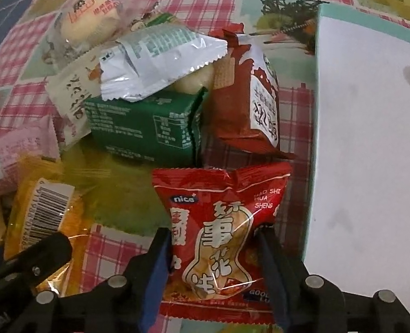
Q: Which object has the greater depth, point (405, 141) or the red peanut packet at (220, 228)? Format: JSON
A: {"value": "point (405, 141)"}
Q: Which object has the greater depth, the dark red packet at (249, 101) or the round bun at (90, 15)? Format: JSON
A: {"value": "round bun"}
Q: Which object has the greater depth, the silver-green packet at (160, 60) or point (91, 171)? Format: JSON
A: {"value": "point (91, 171)"}
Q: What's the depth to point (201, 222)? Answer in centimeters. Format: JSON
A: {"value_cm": 10.9}
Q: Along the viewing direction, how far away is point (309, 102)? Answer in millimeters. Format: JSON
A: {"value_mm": 158}
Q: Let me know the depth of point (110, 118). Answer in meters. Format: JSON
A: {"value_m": 0.134}
